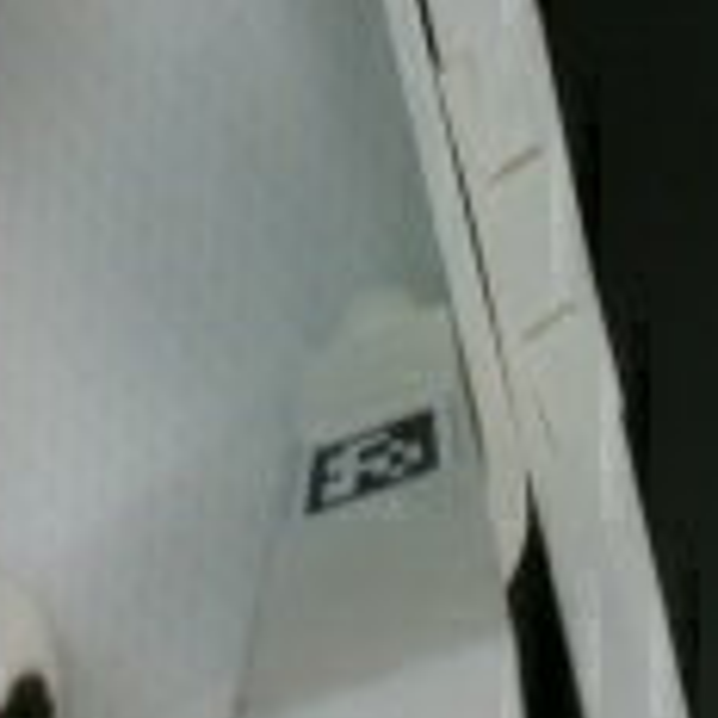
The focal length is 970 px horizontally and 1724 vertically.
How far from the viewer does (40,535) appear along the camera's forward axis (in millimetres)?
236

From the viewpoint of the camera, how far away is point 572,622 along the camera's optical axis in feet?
0.68

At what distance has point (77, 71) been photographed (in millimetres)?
222

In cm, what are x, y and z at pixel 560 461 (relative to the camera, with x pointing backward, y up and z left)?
(-20.3, -1.2, -4.2)

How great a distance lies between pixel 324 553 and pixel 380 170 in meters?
0.10

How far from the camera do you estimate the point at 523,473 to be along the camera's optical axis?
0.20 m

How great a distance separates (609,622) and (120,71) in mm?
127

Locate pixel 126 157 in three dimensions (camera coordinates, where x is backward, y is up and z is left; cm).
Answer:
(-22.4, 2.6, 5.3)

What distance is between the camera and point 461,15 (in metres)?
0.19

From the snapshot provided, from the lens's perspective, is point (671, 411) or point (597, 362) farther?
point (671, 411)

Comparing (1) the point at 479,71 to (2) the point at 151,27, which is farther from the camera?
(2) the point at 151,27

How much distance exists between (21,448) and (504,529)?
0.369 feet

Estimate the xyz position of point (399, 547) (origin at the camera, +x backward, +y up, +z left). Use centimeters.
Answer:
(-13.1, -1.4, -0.5)

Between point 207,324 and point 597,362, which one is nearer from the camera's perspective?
point 597,362

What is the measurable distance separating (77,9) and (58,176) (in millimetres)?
22

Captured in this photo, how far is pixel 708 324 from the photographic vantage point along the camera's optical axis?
22.8 centimetres

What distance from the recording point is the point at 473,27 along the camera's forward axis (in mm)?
193

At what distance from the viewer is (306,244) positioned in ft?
0.74

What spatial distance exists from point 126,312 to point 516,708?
0.473 feet

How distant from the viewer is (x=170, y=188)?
0.738ft
